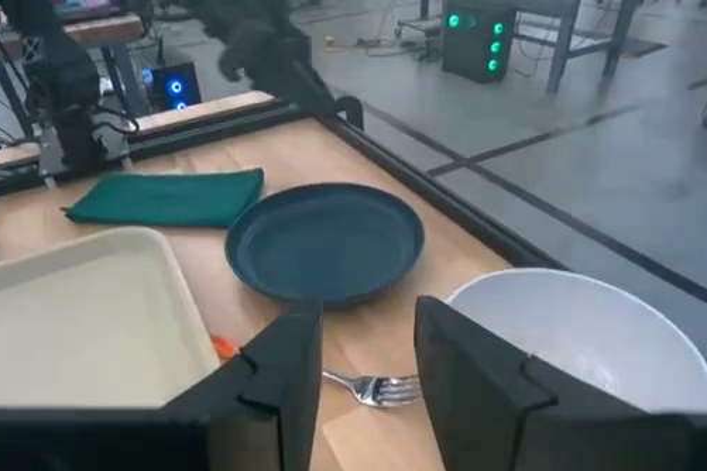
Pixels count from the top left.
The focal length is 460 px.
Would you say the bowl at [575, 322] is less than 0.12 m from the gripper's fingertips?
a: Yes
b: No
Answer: b
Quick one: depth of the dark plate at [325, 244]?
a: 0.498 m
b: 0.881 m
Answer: a
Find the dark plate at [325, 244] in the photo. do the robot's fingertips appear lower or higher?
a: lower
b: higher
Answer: a
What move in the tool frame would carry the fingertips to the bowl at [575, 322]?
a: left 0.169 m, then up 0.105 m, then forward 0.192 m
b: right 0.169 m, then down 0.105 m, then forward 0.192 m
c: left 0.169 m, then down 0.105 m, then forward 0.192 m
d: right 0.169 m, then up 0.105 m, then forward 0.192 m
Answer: b
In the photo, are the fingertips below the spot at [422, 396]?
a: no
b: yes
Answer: a
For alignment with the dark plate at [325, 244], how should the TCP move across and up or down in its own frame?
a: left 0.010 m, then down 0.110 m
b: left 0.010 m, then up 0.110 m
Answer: a
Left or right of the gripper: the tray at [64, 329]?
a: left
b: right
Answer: a
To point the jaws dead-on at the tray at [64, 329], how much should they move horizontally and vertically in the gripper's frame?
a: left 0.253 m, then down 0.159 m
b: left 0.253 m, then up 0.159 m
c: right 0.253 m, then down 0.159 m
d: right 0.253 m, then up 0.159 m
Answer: a
